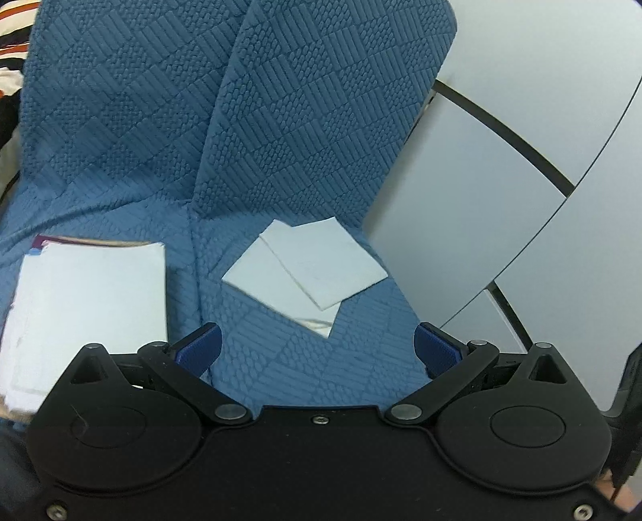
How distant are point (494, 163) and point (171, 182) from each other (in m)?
0.582

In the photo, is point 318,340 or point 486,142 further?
point 486,142

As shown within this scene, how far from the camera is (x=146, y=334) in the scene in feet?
0.828

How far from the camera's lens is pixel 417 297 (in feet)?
2.102

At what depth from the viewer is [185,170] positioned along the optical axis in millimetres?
452

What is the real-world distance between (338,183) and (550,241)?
1.333 feet

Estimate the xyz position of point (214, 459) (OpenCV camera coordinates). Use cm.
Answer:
(-2.0, 3.8, 4.4)

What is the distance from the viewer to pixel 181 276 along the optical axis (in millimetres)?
379

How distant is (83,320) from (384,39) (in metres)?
0.563

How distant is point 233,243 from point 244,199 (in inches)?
3.41

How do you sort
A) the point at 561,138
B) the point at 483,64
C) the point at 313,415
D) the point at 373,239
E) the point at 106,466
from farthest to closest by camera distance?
1. the point at 373,239
2. the point at 483,64
3. the point at 561,138
4. the point at 313,415
5. the point at 106,466

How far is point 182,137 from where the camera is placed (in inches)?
16.27

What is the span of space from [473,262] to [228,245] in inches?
17.63

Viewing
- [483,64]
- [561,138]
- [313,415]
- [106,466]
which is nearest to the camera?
[106,466]

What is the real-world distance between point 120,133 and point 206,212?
20.5 centimetres

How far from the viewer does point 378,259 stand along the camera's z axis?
0.607 m

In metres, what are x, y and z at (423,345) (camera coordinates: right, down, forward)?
(0.047, 0.041, 0.125)

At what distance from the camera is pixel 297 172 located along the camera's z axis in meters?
0.514

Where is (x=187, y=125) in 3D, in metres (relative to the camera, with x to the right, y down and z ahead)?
(-0.207, -0.201, 0.404)

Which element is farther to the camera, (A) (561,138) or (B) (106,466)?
(A) (561,138)

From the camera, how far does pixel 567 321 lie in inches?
14.30

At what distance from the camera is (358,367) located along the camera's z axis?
0.391m

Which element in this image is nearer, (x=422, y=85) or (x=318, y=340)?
(x=318, y=340)
